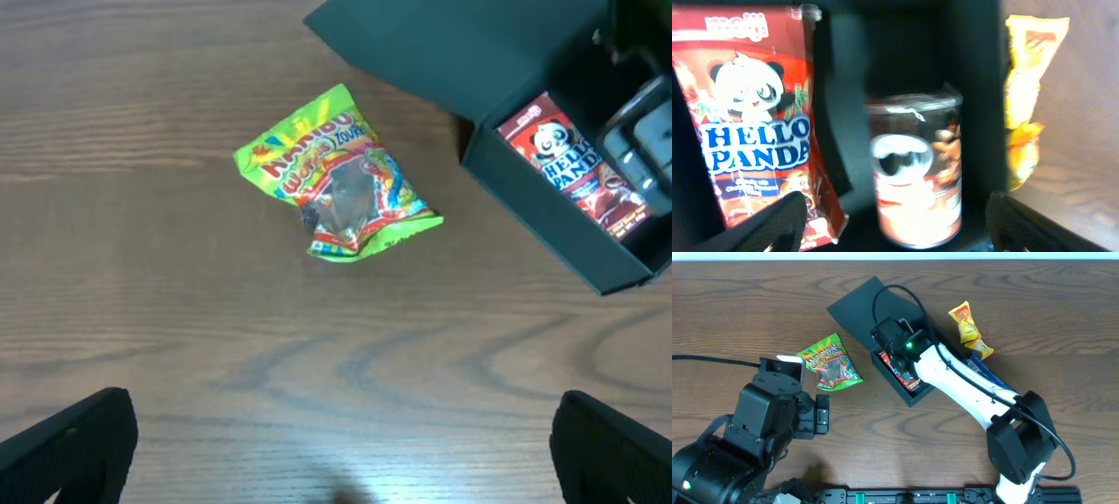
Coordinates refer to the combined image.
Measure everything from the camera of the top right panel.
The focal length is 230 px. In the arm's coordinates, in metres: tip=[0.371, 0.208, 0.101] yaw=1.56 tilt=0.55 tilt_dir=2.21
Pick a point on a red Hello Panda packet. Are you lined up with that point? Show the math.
Red Hello Panda packet: at (752, 133)
Spot straight below the gripper: (837, 153)
Error right in the picture ≈ -0.054 m
Error up in the picture ≈ 0.027 m
Picture right, in the arm's axes = (cos(yaw), sin(yaw)) = (cos(1.56), sin(1.56)) = (0.011, 1.000)
Picture up, in the arm's axes = (-sin(yaw), cos(yaw)) = (-1.000, 0.011)
Move = error right × picture right + error up × picture up = -0.054 × (0.011, 1.000) + 0.027 × (-1.000, 0.011) = (-0.028, -0.054) m
New position = tip + move = (0.371, 0.208) + (-0.028, -0.054) = (0.343, 0.154) m
Distance to move = √((-0.028)² + (-0.054)²) = 0.061 m
Lined up (within 0.02 m)? 0.061 ≥ 0.02, so no
